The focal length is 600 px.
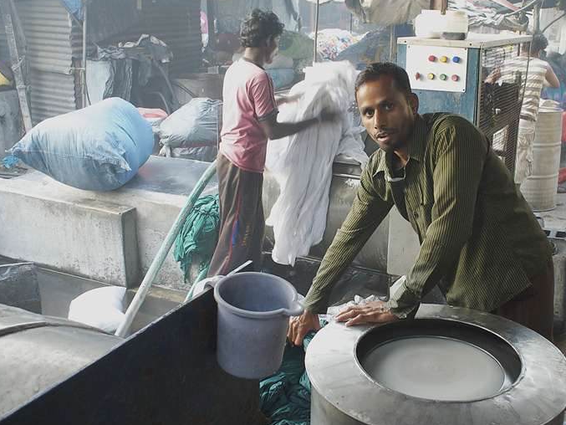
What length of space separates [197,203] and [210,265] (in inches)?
24.6

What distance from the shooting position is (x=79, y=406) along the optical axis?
1265 millimetres

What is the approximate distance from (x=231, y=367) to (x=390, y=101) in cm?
104

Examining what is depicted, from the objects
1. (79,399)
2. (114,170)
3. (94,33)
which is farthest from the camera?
(94,33)

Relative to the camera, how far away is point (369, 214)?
2371 millimetres

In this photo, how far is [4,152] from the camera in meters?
10.2

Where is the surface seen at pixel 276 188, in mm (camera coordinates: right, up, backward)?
(-48, 188, -4757)

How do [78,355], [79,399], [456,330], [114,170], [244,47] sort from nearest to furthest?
[79,399] → [78,355] → [456,330] → [244,47] → [114,170]

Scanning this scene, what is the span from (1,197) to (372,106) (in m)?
4.87

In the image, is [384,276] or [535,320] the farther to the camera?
[384,276]

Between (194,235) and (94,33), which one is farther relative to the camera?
(94,33)

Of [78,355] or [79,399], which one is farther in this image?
[78,355]

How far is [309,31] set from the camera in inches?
710

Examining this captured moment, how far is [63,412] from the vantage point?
122cm

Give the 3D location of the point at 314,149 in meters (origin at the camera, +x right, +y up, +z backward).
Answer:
(0.23, 0.46, -4.37)

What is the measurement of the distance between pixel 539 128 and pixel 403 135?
14.4 ft

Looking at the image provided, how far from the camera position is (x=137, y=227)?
5.50 m

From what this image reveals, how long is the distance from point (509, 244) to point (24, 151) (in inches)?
181

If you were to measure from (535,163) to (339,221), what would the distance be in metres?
2.77

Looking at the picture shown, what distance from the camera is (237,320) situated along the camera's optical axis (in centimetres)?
160

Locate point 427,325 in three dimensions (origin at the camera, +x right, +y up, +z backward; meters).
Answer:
(0.54, -0.42, -2.22)

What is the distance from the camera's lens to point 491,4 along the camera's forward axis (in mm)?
10444

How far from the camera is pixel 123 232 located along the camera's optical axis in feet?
17.6
